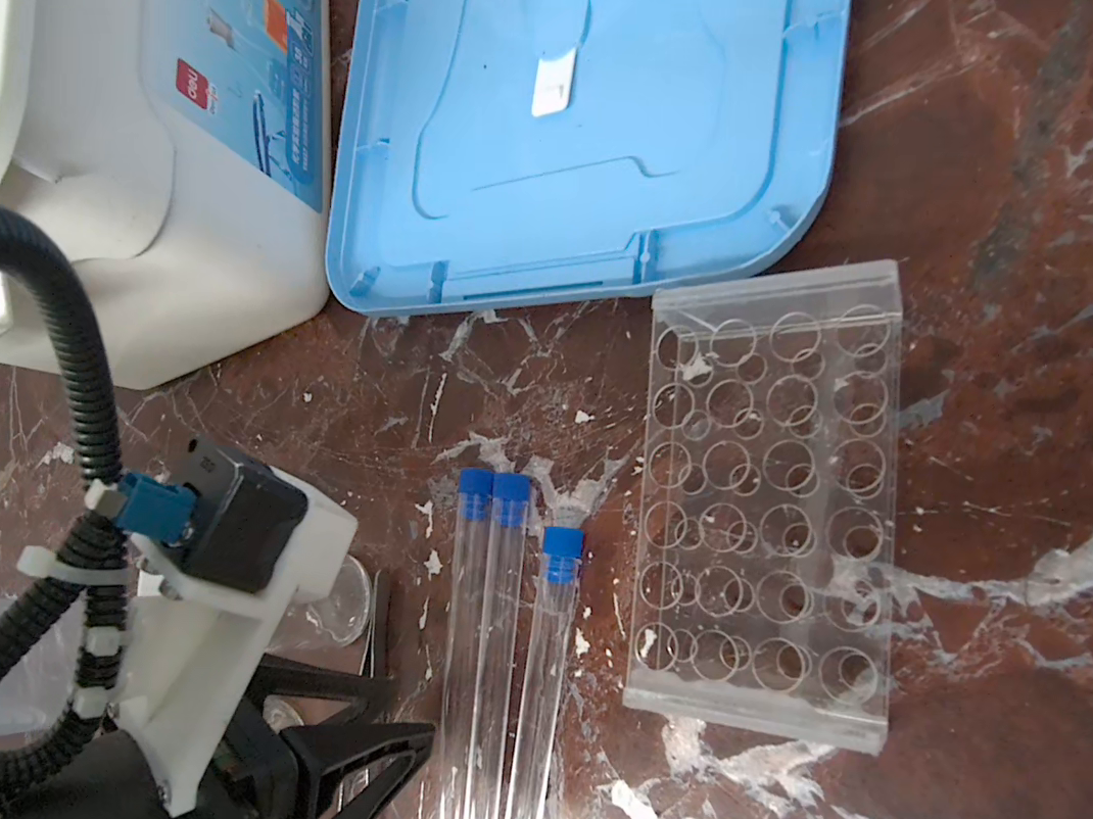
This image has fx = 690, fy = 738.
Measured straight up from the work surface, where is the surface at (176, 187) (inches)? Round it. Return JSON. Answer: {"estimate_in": 4}
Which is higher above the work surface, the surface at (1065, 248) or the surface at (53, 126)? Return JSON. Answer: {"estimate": "surface at (53, 126)"}
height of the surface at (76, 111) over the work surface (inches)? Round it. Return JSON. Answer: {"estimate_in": 6}
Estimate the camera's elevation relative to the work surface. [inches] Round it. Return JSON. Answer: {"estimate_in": 10}
